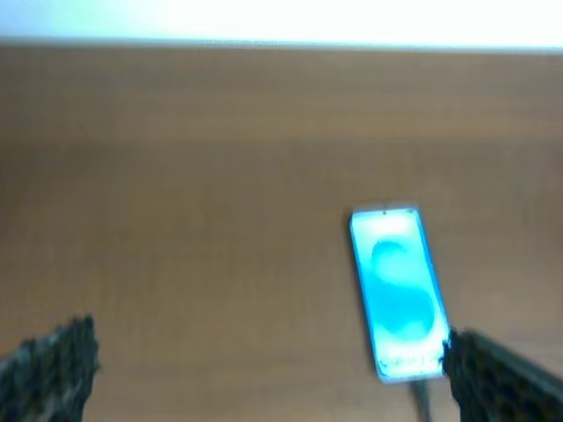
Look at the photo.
Looking at the image, how far left or right of the fingertips is the phone?

right 0.121 meters

How much distance separates the camera from the phone?

0.354 meters

